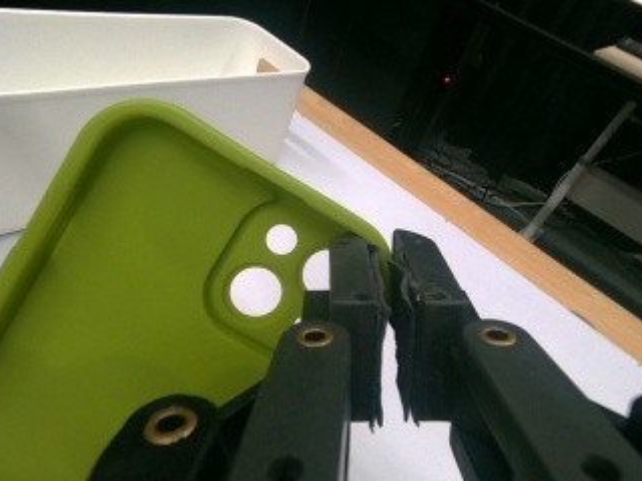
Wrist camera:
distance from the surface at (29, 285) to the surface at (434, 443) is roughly 22.5 centimetres
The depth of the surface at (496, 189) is 195.8 centimetres.
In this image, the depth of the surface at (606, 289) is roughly 158.3 centimetres.
